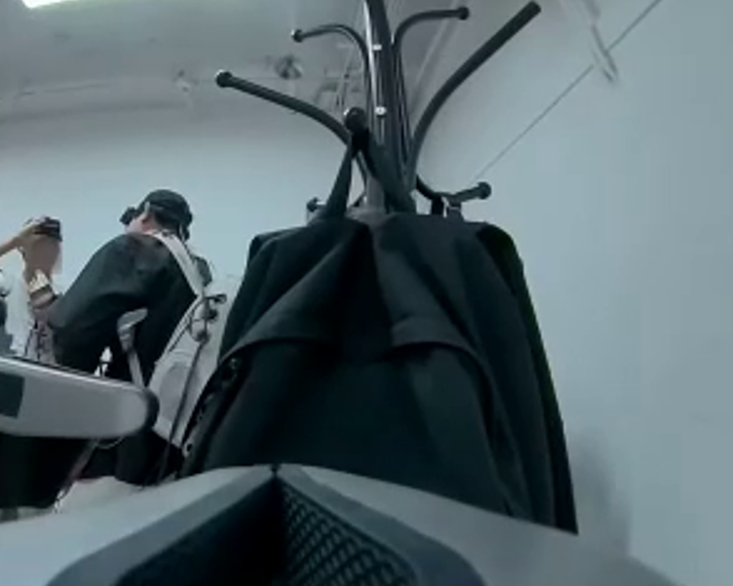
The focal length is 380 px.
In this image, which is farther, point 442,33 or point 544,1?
point 442,33

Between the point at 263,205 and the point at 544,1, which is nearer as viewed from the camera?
the point at 544,1

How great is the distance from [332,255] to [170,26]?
271.4 centimetres

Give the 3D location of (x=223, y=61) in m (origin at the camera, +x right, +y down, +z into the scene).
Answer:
(-0.971, -1.692, 2.314)

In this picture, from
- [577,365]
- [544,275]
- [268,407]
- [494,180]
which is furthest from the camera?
[494,180]

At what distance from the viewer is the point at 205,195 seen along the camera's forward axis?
101.26 inches

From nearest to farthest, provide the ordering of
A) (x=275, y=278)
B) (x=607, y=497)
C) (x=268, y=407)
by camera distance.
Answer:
(x=268, y=407) → (x=275, y=278) → (x=607, y=497)

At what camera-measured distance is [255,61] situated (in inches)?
93.17

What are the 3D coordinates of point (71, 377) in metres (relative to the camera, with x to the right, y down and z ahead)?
(-0.128, 0.039, 0.131)

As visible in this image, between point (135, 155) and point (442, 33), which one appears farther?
point (135, 155)

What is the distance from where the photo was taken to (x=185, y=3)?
1.815 metres

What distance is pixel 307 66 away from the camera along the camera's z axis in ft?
8.016

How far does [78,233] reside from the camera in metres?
2.310

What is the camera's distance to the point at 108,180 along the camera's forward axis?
2398 mm

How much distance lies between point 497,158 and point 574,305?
2.923 feet

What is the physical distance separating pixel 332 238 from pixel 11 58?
3.374 meters

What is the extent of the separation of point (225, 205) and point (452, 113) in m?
1.707

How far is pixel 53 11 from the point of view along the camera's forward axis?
1.544 m

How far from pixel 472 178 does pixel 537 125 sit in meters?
0.641

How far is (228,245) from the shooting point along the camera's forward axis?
2.575 metres

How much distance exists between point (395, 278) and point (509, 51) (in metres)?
1.946

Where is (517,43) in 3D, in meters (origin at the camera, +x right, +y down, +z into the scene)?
(0.753, -1.150, 1.580)

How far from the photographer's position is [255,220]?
103.97 inches
